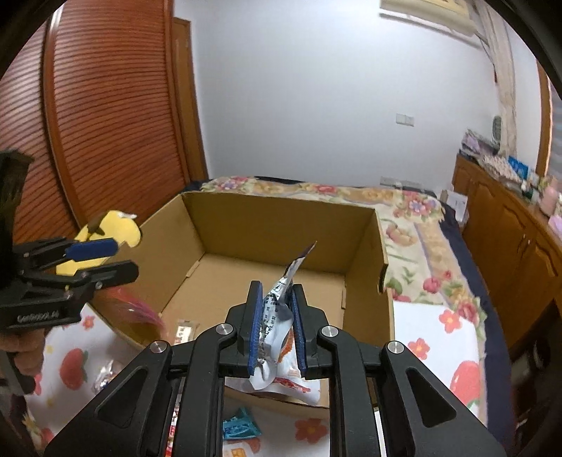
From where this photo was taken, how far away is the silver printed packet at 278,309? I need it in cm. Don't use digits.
Nine centimetres.

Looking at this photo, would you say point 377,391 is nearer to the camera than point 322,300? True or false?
True.

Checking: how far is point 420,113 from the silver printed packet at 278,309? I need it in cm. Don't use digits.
Two hundred three centimetres.

